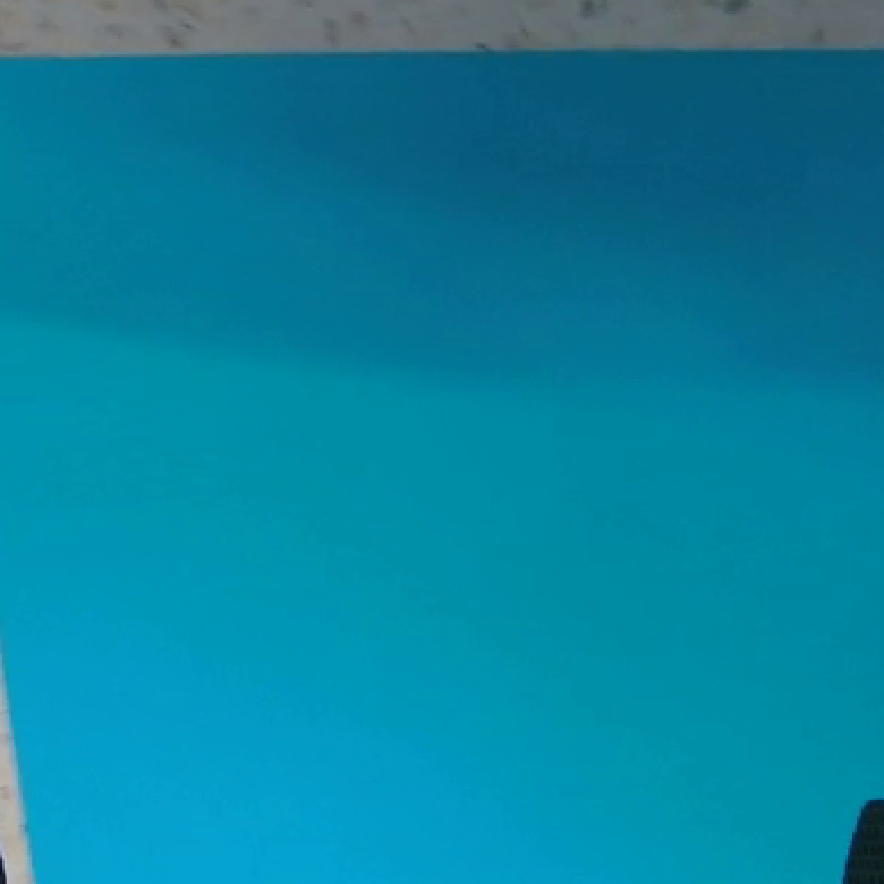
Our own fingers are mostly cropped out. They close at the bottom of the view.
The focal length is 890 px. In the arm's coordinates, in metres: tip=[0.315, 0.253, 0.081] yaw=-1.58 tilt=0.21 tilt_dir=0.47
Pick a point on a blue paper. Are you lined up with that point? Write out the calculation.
Blue paper: at (515, 459)
Spot straight below the gripper: (460, 600)
Error right in the image ≈ 0.009 m
Error up in the image ≈ 0.026 m
Image right, in the arm's axes = (cos(yaw), sin(yaw)) = (cos(-1.58), sin(-1.58)) = (-0.009, -1.000)
Image up, in the arm's axes = (-sin(yaw), cos(yaw)) = (1.000, -0.009)
Move = error right · image right + error up · image up = 0.009 · (-0.009, -1.000) + 0.026 · (1.000, -0.009) = (0.026, -0.009) m
Goal = tip + move = (0.315, 0.253) + (0.026, -0.009) = (0.341, 0.244) m
Length of the move = √(0.026² + (-0.009)²) = 0.028 m
Lined up (within 0.02 m)? 0.028 ≥ 0.02, so no
